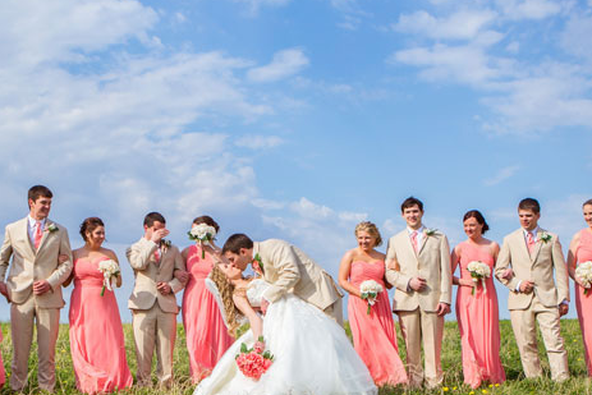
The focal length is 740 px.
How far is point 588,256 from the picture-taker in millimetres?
12422

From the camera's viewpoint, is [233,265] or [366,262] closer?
[233,265]

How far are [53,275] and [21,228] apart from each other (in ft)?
2.98

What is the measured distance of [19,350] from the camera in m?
11.7

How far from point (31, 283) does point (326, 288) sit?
193 inches

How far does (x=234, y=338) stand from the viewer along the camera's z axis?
12.2m

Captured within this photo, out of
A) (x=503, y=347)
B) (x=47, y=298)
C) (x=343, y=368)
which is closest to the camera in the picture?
(x=343, y=368)

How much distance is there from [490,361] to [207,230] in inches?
200

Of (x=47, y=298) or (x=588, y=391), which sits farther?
(x=47, y=298)

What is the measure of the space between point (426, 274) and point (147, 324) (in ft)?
15.1

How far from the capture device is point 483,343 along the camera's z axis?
1220 cm

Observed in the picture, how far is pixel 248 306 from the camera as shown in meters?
9.64

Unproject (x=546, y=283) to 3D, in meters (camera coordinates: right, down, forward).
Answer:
(4.12, 1.42, 12.28)

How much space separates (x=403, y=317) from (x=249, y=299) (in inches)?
139

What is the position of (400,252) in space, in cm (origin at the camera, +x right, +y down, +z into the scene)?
(172, 91, 1222)

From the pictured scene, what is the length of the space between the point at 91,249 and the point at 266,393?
15.7 ft

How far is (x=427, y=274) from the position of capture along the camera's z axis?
12071mm

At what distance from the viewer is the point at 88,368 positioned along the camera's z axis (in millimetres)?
11803

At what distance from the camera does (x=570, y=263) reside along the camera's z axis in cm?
1262

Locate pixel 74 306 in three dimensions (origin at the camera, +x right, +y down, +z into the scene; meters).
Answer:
(-3.63, 1.79, 12.11)

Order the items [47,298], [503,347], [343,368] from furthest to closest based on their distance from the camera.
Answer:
[503,347]
[47,298]
[343,368]

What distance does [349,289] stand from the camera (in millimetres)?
12206
